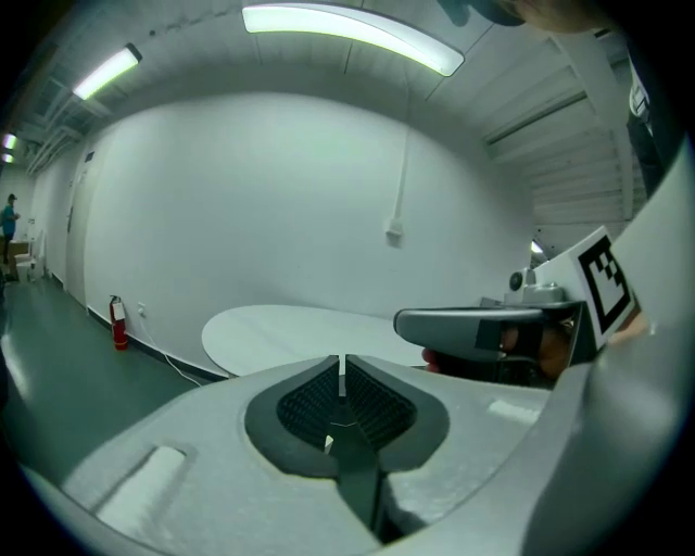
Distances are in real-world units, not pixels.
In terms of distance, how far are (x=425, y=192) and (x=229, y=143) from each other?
134.2 centimetres

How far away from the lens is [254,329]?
54.3 centimetres

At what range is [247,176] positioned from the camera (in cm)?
80.4

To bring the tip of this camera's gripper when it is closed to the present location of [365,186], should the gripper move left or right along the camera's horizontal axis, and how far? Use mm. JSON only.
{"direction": "right", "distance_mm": 106}

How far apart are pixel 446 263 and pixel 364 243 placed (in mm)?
642

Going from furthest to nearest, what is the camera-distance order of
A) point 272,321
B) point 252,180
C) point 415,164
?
point 415,164
point 252,180
point 272,321

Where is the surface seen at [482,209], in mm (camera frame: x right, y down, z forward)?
(1151, -578, 1099)

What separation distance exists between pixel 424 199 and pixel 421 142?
0.463m

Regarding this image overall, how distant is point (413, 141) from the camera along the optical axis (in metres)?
0.935

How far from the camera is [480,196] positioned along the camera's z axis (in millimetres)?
1082

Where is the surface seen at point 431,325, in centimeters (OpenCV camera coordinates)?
(6.0, 3.4, 10.6)

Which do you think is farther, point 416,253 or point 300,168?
point 416,253

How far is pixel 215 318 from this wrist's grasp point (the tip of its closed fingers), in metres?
0.665

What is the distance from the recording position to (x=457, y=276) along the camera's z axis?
111.8cm

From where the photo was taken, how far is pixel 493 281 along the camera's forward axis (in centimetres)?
121.0

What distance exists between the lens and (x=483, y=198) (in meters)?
1.091

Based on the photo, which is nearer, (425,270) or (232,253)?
(232,253)

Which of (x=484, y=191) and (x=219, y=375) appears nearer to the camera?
(x=219, y=375)

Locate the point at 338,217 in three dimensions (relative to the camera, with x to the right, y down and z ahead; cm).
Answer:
(-4.9, -34.7, 92.4)

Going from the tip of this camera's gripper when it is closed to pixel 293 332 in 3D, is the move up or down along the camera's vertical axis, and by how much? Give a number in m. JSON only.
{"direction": "down", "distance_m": 0.163}

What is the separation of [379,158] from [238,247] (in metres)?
1.036

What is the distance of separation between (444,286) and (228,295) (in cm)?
146.1

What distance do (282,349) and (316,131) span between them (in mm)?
1205

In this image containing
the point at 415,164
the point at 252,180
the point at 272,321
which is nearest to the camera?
the point at 272,321

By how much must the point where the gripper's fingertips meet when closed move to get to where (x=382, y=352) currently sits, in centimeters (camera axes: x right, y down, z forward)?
(13.2, 24.0, 48.9)

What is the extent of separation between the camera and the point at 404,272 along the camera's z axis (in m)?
1.033

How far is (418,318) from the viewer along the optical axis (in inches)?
4.51
